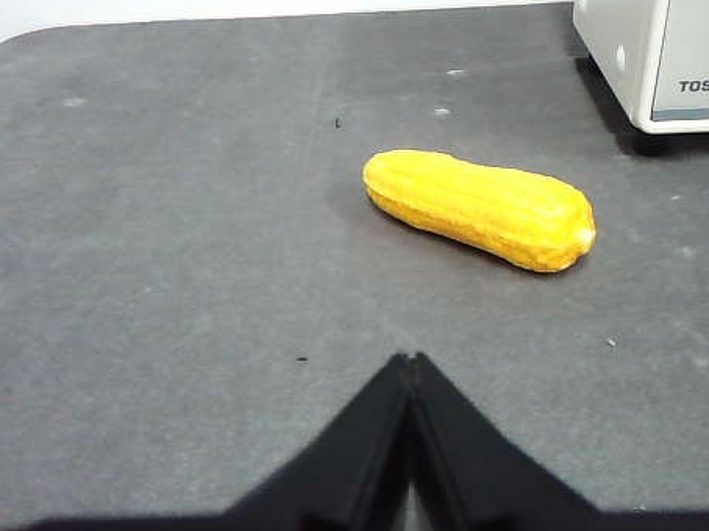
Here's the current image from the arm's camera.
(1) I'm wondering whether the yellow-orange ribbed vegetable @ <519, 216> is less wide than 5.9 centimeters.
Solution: yes
